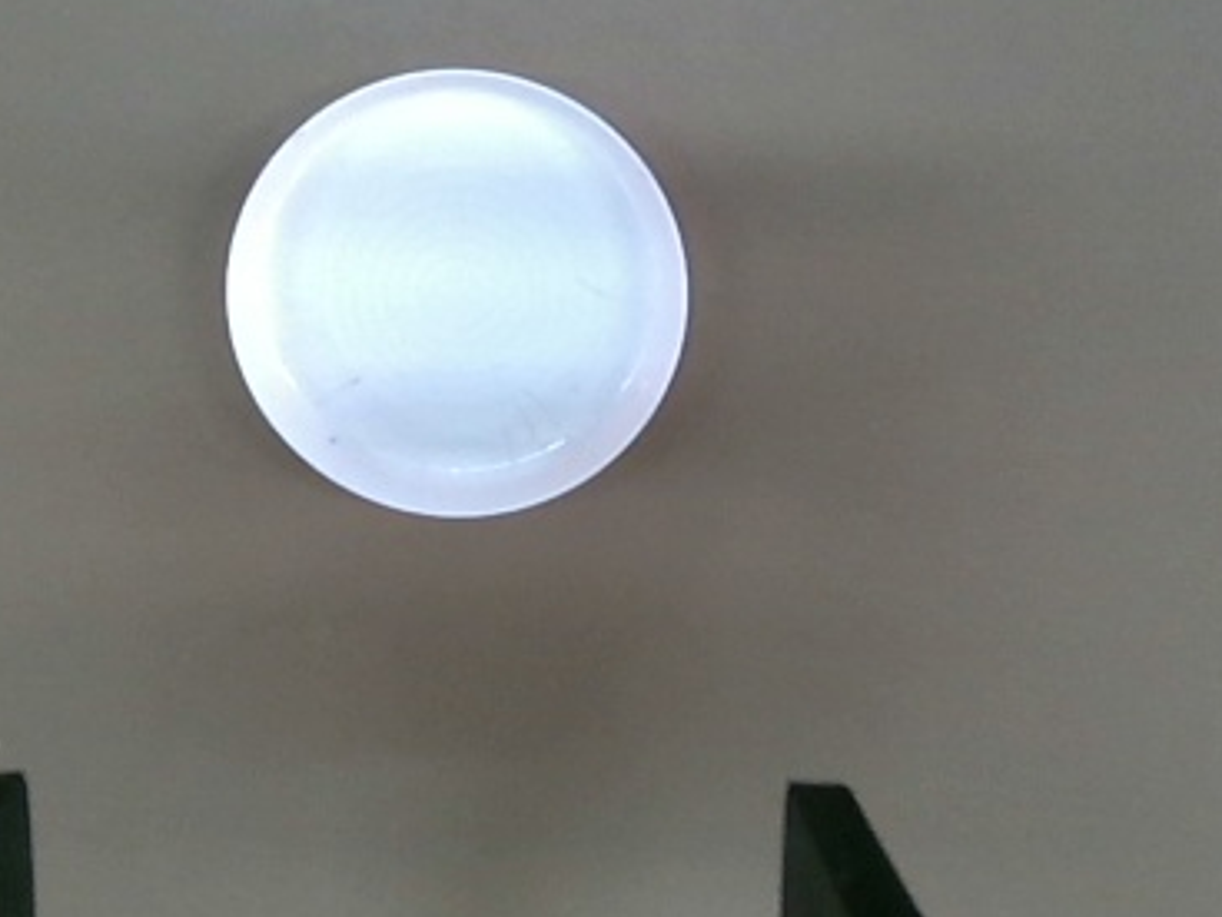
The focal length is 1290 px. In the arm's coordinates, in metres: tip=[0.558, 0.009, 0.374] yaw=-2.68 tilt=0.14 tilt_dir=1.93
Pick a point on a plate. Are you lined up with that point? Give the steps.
Plate: at (456, 290)
Spot straight below the gripper: (479, 257)
Offset right in the image ≈ -0.010 m
Offset up in the image ≈ -0.014 m
Image right, in the arm's axes = (cos(yaw), sin(yaw)) = (cos(-2.68), sin(-2.68)) = (-0.895, -0.445)
Image up, in the arm's axes = (-sin(yaw), cos(yaw)) = (0.445, -0.895)
Move = offset right * image right + offset up * image up = -0.010 * (-0.895, -0.445) + (-0.014) * (0.445, -0.895) = (0.003, 0.017) m
Goal = tip + move = (0.558, 0.009) + (0.003, 0.017) = (0.561, 0.026) m
Length of the move = sqrt(0.003^2 + 0.017^2) = 0.017 m
Lined up (within 0.02 m)? 0.017 < 0.02, so yes
